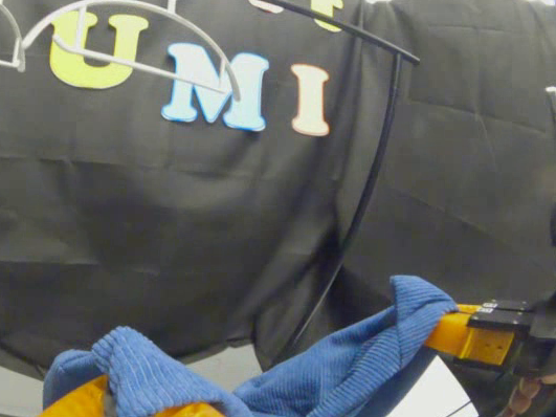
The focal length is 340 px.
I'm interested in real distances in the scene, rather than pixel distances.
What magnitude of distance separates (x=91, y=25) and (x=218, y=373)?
1.791m

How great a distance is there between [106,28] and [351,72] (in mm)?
1060

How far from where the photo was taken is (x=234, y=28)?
1128 millimetres

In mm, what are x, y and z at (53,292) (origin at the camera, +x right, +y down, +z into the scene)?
(-829, 391, 1033)

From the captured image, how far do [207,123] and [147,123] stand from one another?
0.228 metres

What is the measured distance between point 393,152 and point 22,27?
57.71 inches

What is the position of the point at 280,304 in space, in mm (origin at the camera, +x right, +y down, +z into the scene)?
(43, 573, 1756)

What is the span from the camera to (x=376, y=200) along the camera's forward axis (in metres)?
1.334

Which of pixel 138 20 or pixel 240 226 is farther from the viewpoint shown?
pixel 240 226

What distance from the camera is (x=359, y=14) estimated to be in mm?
1317

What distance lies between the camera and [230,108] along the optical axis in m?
1.222

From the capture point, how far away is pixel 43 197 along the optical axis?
3.082 ft

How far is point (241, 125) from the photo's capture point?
4.174 feet

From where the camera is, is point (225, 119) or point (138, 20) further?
point (225, 119)

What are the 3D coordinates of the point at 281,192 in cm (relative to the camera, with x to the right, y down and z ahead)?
(1.5, -7.7, 144.1)

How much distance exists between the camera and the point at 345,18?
129.6cm

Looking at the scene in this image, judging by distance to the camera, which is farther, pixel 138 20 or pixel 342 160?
pixel 342 160

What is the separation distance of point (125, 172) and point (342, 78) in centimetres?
106.0

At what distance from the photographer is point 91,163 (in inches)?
39.62

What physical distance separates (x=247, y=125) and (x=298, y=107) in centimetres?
24.6

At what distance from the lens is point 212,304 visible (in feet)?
4.837
